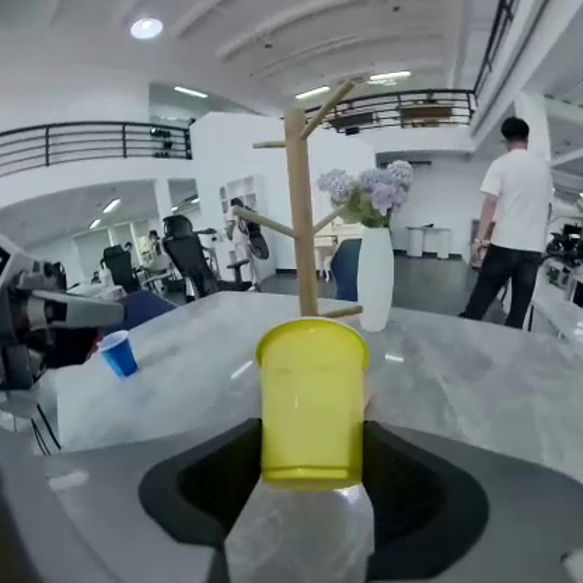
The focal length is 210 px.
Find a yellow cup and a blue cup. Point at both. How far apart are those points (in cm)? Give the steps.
Yellow cup: pixel (311, 362), depth ≈ 9.9 cm
Blue cup: pixel (119, 349), depth ≈ 32.2 cm
Gap in the image plane ≈ 37.8 cm
Depth gap = 32.2 − 9.9 = 22.3 cm
Total distance = √(gap in the image plane² + depth gap²) = √(37.8² + 22.3²) = 43.9 cm
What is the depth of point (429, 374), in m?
0.310
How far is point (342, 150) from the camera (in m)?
2.648
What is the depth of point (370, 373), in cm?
32.9
